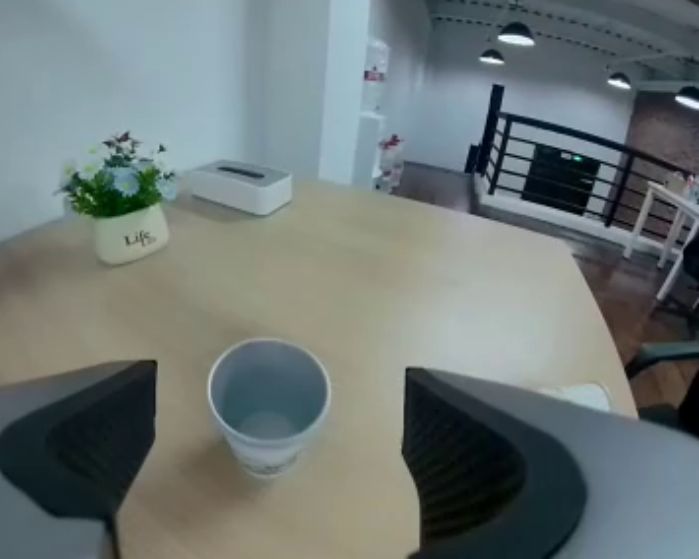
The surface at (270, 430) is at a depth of 24.1 cm.
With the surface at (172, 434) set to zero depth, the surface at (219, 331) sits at 10.3 cm.
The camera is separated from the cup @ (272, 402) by 24.0 cm.
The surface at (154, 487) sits 18.2 cm from the camera.
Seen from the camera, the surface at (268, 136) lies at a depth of 108.9 cm.
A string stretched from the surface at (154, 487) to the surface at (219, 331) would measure 17.7 cm.
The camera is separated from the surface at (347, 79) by 110.8 cm.
